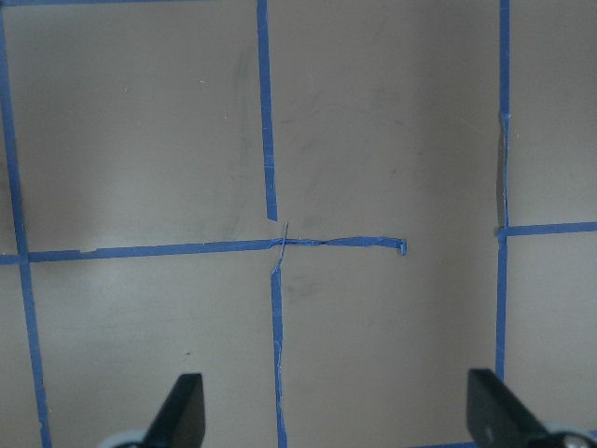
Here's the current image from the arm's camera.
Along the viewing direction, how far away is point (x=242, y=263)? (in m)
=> 0.438
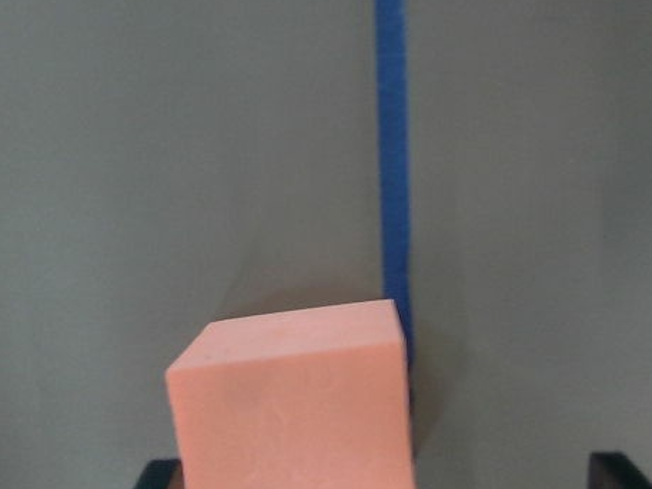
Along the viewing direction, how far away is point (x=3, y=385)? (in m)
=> 0.227
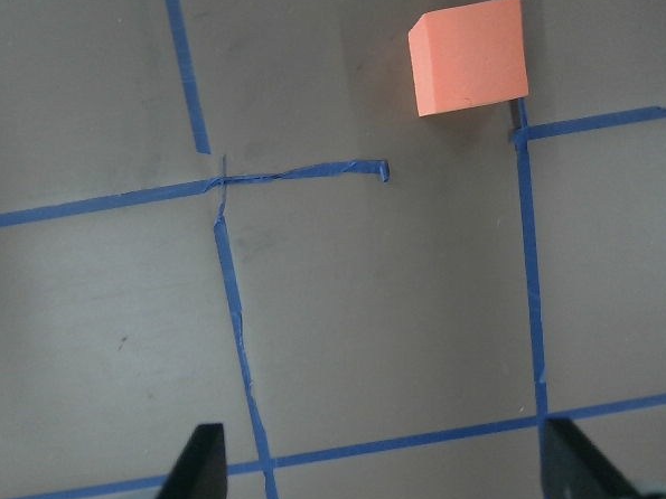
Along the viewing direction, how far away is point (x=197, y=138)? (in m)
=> 0.391
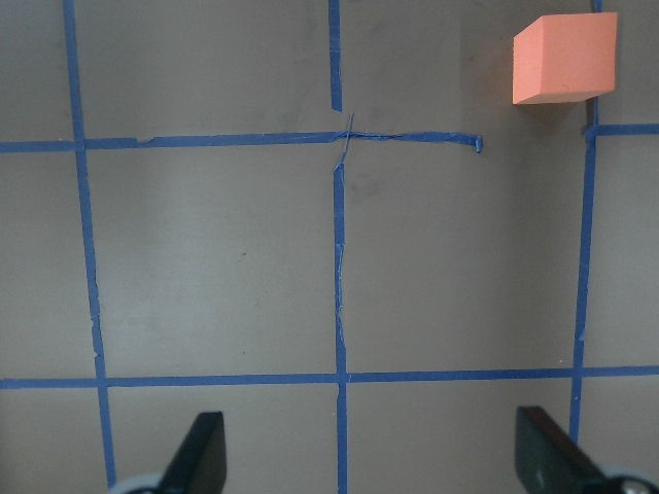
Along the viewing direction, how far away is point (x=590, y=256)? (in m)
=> 0.466
